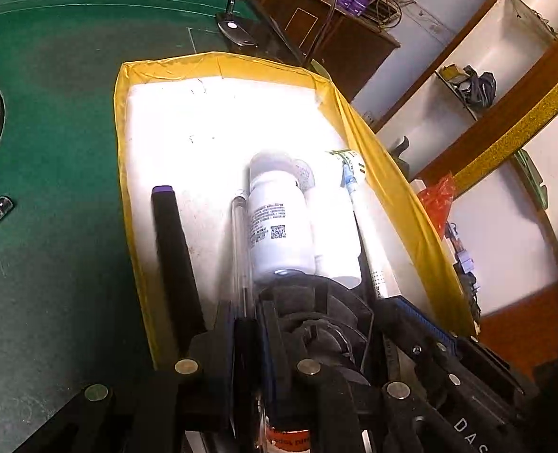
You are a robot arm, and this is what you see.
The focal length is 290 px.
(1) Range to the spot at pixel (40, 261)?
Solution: 10.9 cm.
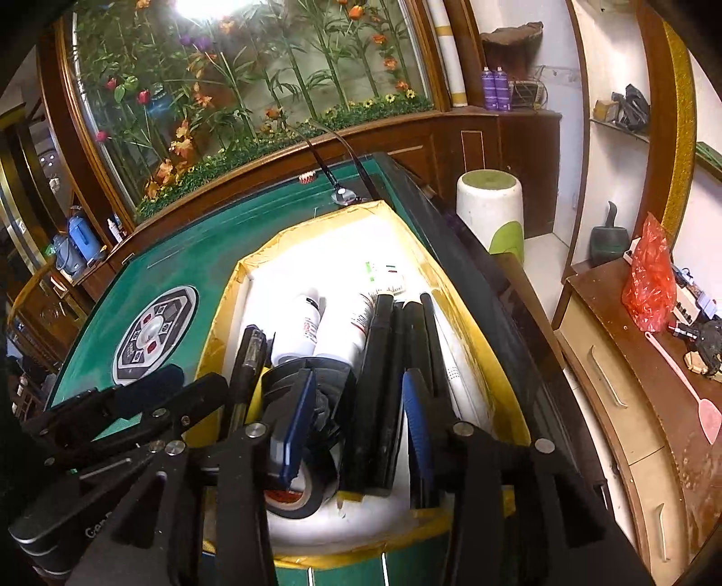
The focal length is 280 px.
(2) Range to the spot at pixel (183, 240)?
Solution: 56.7 cm.
